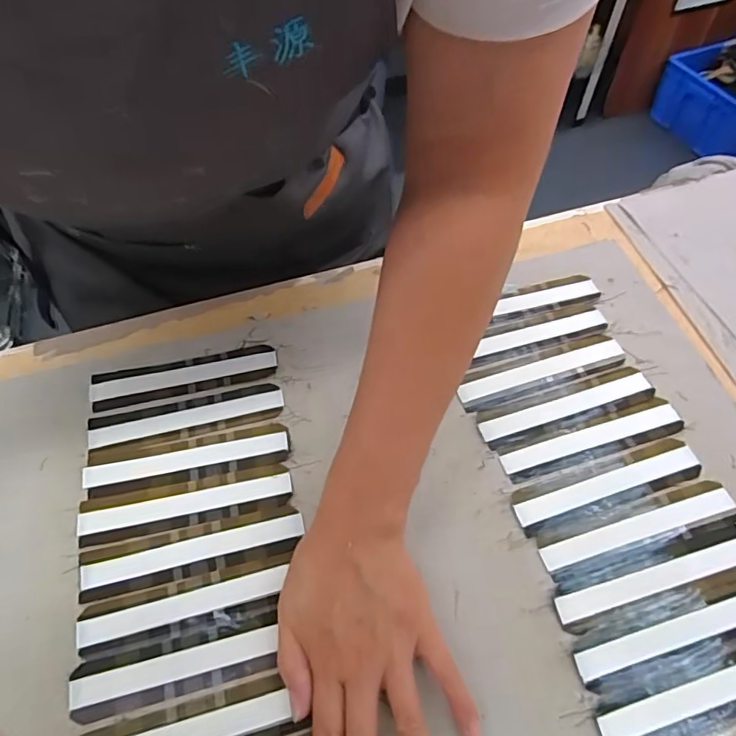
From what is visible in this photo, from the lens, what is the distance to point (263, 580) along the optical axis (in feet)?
1.129

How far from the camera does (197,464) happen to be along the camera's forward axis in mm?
385

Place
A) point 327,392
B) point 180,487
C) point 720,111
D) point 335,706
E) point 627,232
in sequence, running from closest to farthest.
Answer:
point 335,706 < point 180,487 < point 327,392 < point 627,232 < point 720,111

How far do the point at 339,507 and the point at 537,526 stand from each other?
14.2 cm

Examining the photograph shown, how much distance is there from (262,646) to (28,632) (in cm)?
14.3

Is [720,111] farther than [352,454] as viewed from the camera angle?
Yes

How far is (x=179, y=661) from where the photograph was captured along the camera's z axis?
1.044ft

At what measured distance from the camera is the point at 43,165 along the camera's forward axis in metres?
0.221

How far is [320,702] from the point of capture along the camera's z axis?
296 millimetres

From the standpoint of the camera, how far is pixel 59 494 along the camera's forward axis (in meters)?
0.371

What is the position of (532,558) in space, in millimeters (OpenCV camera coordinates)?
(108, 125, 351)

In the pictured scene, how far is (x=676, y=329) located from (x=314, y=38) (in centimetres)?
37.5

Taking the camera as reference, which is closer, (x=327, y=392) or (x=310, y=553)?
(x=310, y=553)

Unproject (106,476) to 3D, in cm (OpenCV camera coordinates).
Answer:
(-18.5, 7.7, 37.8)

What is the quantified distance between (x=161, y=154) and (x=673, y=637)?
393 mm

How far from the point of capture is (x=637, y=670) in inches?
12.50

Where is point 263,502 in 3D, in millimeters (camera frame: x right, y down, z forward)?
(-72, 93, 370)

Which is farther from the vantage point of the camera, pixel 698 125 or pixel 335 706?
pixel 698 125

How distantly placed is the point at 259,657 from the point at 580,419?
0.275m

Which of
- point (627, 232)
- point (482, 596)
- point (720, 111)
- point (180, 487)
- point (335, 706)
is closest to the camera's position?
point (335, 706)

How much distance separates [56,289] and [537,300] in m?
0.451

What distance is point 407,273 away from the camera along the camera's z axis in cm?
29.1

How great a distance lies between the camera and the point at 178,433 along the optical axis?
397 mm
